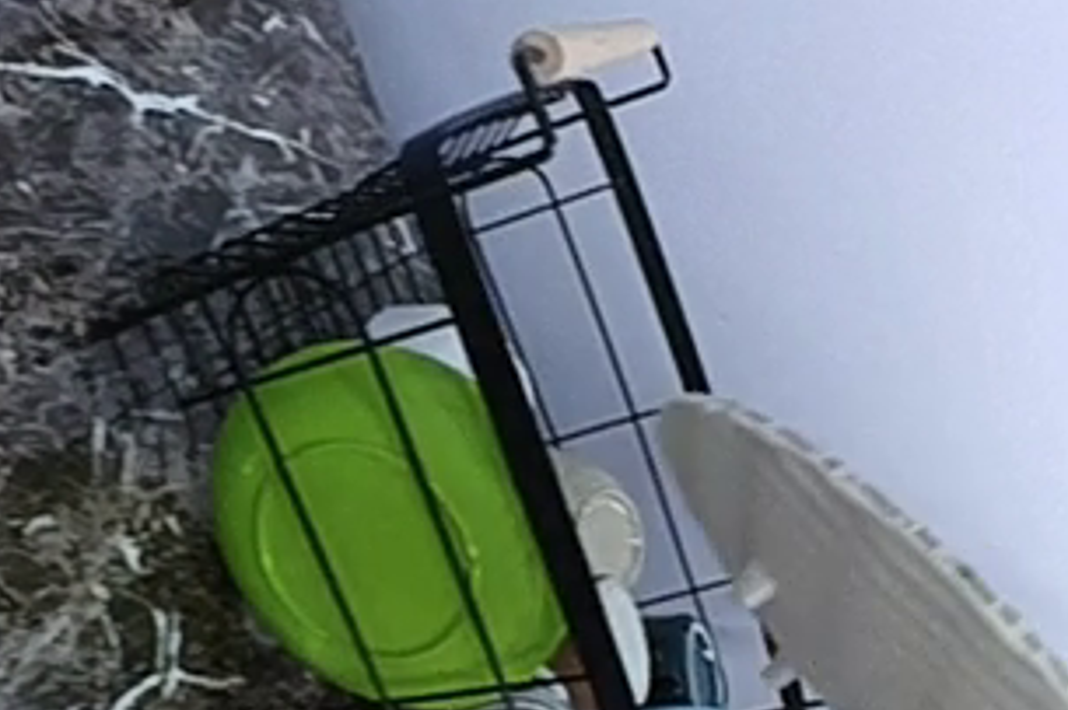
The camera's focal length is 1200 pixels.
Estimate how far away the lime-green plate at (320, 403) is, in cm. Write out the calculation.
Actual size ≈ 14.1 cm
Edges: (306, 350), (438, 708)
Apparent size = √((438 - 306)² + (708 - 350)²) = 382 px
Distance = focal length · actual size / apparent size = 1200 · 14.1 / 382 = 44.3 cm
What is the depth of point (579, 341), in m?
0.80
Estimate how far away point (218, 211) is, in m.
0.55
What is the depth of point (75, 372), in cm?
42.9
